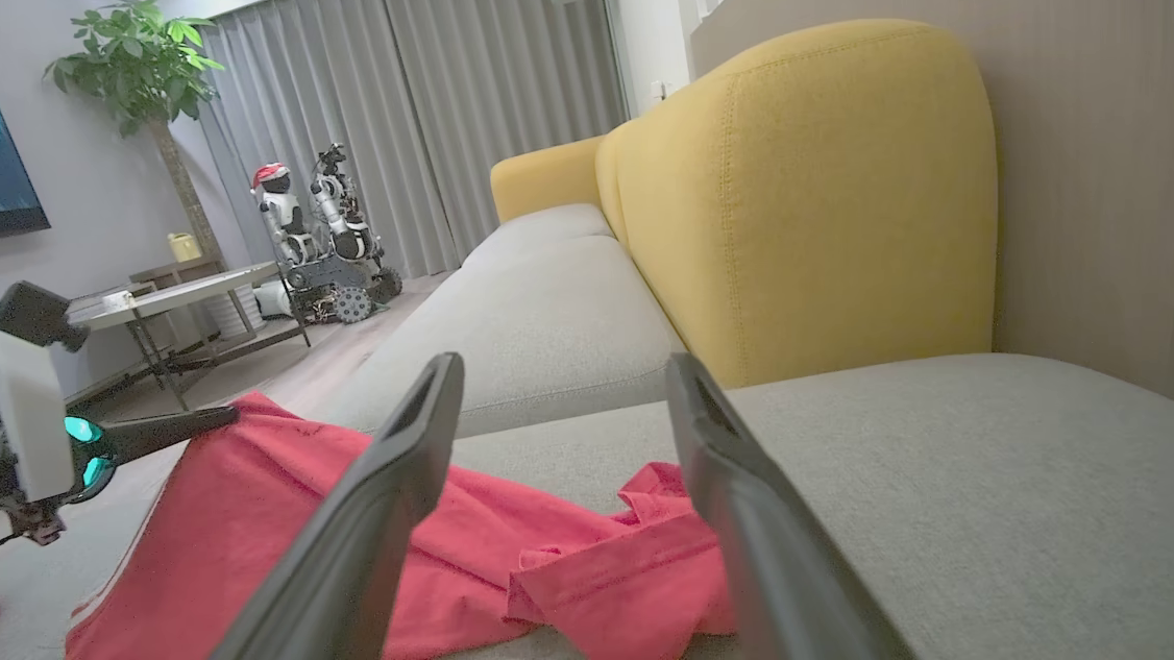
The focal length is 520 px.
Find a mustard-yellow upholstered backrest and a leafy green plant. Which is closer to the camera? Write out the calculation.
Mustard-yellow upholstered backrest: pixel (799, 191), depth ~ 51.5 cm
Leafy green plant: pixel (136, 68), depth ~ 269.5 cm
Depths: 51.5 < 269.5
Closer: mustard-yellow upholstered backrest
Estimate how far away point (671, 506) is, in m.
0.269
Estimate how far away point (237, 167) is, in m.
3.671
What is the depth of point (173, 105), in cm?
283.8
